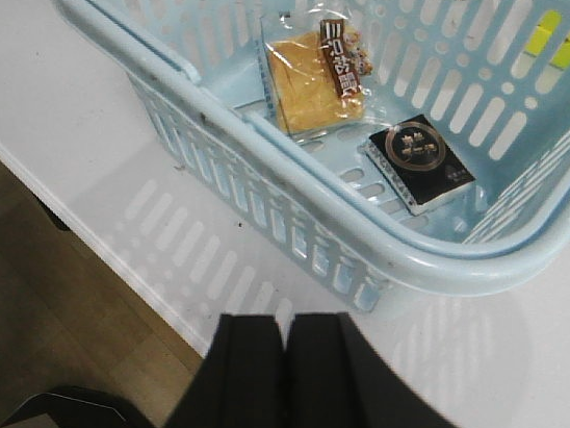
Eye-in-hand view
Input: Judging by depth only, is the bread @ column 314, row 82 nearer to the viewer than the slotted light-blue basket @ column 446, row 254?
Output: no
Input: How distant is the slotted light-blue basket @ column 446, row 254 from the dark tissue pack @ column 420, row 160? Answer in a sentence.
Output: The segment joining the dark tissue pack @ column 420, row 160 and the slotted light-blue basket @ column 446, row 254 has a length of 21.5 centimetres.
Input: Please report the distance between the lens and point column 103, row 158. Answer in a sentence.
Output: In this image, the depth of point column 103, row 158 is roughly 44.2 centimetres.
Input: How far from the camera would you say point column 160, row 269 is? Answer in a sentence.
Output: Point column 160, row 269 sits 39.8 centimetres from the camera.
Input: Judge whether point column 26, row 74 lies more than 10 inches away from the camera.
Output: yes
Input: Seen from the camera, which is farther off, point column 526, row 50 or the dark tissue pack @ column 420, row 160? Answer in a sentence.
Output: Of point column 526, row 50 and the dark tissue pack @ column 420, row 160, the more distant from the viewpoint is the dark tissue pack @ column 420, row 160.
